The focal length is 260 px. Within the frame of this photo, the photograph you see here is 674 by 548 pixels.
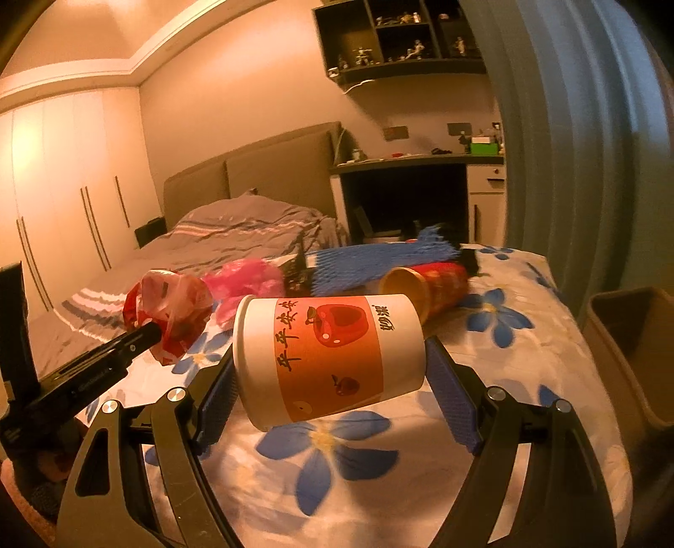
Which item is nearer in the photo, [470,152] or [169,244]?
[470,152]

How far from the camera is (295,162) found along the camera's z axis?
5.288 ft

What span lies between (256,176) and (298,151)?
14.47 inches

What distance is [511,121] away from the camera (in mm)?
799

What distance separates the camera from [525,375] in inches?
7.16

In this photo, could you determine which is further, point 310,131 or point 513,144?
point 310,131

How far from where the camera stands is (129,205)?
80.25 inches

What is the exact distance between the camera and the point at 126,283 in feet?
3.625

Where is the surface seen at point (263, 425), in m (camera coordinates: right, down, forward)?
(-0.031, 0.064, 0.096)

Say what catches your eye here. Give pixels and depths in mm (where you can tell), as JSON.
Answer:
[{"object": "brown bin", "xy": [632, 350]}, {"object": "white paper cup", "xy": [329, 358], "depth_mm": 99}, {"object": "desk", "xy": [421, 168]}, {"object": "pink plastic bag", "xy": [249, 282], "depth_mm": 327}, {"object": "red cylindrical can", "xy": [426, 287], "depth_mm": 223}]

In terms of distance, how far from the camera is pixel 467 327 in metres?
0.246

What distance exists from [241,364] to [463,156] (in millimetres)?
1352

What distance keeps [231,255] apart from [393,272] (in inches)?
40.66

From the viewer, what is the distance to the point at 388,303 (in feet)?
0.386

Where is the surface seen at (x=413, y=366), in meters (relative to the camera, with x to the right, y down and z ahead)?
(0.034, 0.039, 0.103)

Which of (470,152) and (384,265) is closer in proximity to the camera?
(384,265)

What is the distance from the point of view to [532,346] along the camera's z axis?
20.9 cm

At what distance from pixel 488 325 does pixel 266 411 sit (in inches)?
9.62
